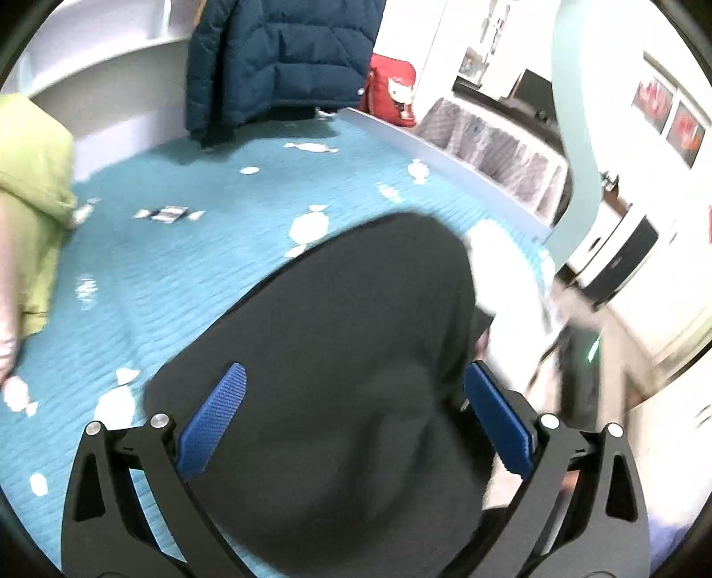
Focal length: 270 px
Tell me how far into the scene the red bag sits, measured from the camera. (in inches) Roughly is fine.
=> 46
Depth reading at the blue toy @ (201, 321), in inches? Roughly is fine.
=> Can't see any blue toy
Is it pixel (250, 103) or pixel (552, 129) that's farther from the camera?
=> pixel (552, 129)
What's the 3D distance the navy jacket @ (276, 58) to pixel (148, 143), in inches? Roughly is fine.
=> 21
